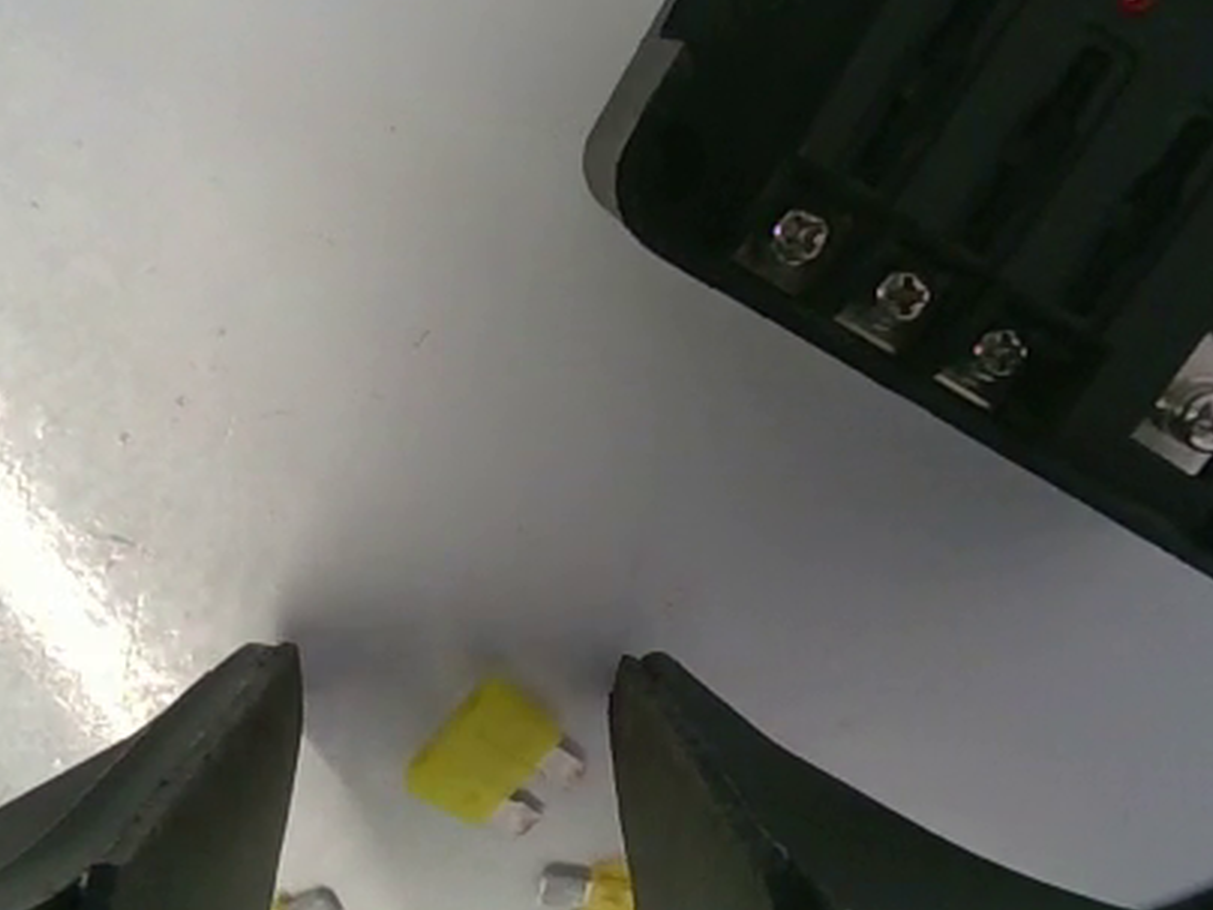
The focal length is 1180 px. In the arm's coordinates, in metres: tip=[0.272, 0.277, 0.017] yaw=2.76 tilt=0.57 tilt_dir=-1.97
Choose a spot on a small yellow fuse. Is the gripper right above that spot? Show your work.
Small yellow fuse: pixel (499, 755)
Spot straight below the gripper: (432, 665)
Error right in the image ≈ 0.008 m
Error up in the image ≈ -0.013 m
Image right, in the arm's axes = (cos(yaw), sin(yaw)) = (cos(2.76), sin(2.76)) = (-0.928, 0.372)
Image up, in the arm's axes = (-sin(yaw), cos(yaw)) = (-0.372, -0.928)
Move = error right × image right + error up × image up = 0.008 × (-0.928, 0.372) + (-0.013) × (-0.372, -0.928) = (-0.003, 0.015) m
Target = tip + move = (0.272, 0.277) + (-0.003, 0.015) = (0.269, 0.292) m
Length of the move = √((-0.003)² + 0.015²) = 0.015 m
Lined up (within 0.02 m)? 0.015 < 0.02, so yes
